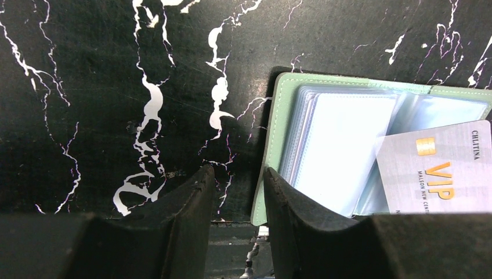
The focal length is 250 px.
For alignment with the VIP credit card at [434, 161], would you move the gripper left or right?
My answer: right.
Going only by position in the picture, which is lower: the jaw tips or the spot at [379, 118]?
The jaw tips are lower in the picture.
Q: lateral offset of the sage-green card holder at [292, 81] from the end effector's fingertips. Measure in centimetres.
3.0 cm right, approximately.
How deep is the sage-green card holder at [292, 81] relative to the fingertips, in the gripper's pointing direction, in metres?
Estimated 0.028 m.
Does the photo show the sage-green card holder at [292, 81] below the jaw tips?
No.
